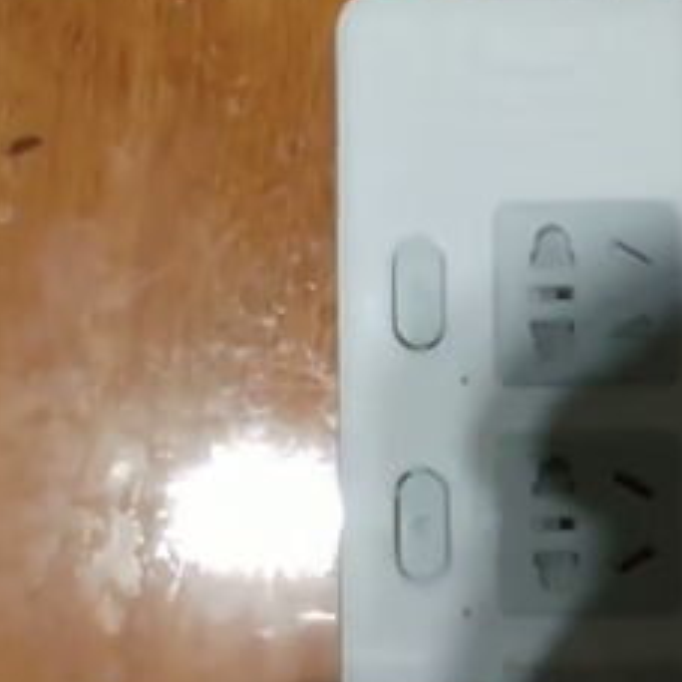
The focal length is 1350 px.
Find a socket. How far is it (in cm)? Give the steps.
Pixel: (587, 285)
Edge pixels: (495, 293), (680, 293)
Apparent size = 680 - 495 = 185 px
Real size ≈ 3.4 cm
Depth = focal length × real size / apparent size = 1350 × 3.4 / 185 = 24.8 cm
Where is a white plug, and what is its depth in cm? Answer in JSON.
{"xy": [527, 91], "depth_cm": 24.6}
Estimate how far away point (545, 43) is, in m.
0.246
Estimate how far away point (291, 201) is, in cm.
27.7
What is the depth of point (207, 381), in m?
0.276
